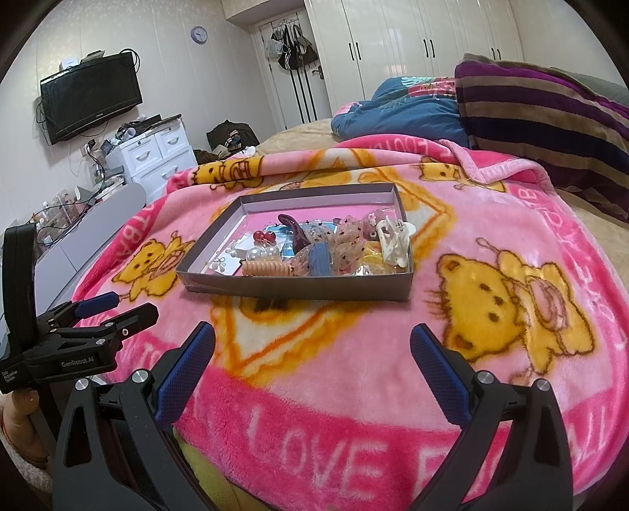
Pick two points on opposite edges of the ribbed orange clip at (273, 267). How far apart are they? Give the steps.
Real size ≈ 6.1 cm
Edge pixels: (241, 267), (293, 268)
Apparent size = √((293 - 241)² + (268 - 267)²) = 52 px
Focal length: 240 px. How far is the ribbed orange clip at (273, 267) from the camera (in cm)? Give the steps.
Depth = focal length · real size / apparent size = 240 · 6.1 / 52 = 28.2 cm
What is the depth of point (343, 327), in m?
0.231
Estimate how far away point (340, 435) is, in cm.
15.0
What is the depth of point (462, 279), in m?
0.240
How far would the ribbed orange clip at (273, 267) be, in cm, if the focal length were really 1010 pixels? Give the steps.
Depth = focal length · real size / apparent size = 1010 · 6.1 / 52 = 118.5 cm
